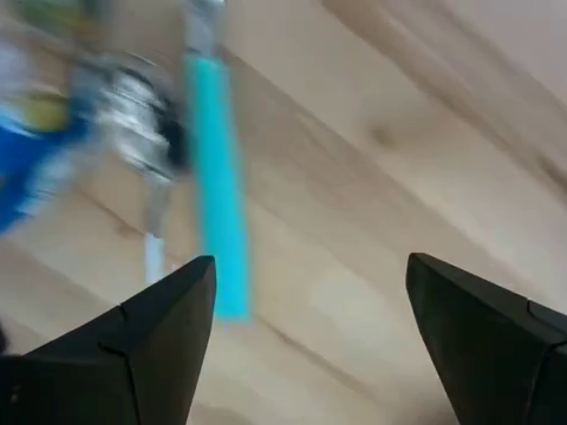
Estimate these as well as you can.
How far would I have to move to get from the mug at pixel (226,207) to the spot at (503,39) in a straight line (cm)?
I don't see any mug in this image.
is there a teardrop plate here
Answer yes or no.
No.
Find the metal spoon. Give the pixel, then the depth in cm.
(144,130), 14.3 centimetres
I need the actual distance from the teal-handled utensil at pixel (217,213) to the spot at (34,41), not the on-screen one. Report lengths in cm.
I get 8.4 centimetres.
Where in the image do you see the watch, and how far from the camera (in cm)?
This image doesn't seem to have a watch in it.
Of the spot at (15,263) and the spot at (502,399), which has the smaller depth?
The spot at (502,399), I think.
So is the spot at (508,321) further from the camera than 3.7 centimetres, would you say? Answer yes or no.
Yes.
